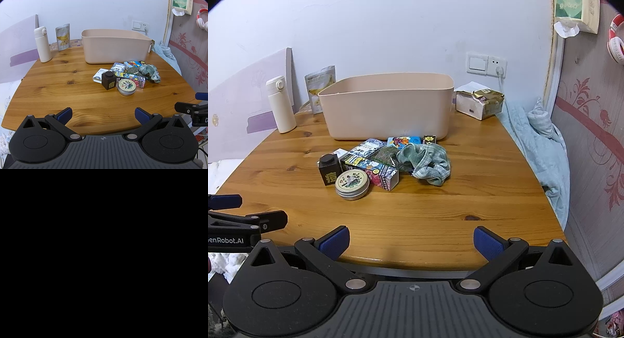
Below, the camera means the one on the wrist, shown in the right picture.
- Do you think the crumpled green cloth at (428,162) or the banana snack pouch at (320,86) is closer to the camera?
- Looks like the crumpled green cloth.
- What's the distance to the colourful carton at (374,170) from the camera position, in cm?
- 30.2 cm or so.
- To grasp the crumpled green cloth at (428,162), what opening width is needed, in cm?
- I'd put it at 8.6 cm.
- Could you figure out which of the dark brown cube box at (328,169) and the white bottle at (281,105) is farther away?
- The white bottle is further.
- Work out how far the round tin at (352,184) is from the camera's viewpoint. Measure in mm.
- 282 mm from the camera.
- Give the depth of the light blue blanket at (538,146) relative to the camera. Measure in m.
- 0.507 m or so.
